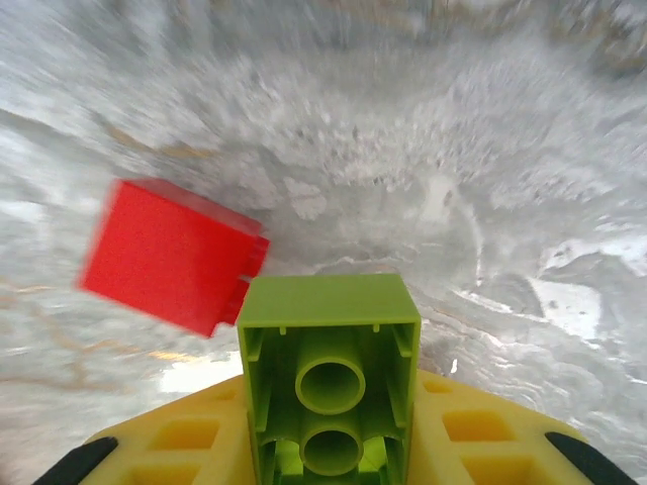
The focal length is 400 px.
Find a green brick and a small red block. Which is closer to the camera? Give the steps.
Green brick: pixel (329, 343), depth ≈ 7.4 cm
Small red block: pixel (174, 255), depth ≈ 10.4 cm
Compare the depths: 7.4 < 10.4
Closer: green brick
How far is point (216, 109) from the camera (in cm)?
12.8
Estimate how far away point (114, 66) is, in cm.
12.3
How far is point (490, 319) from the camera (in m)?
0.150
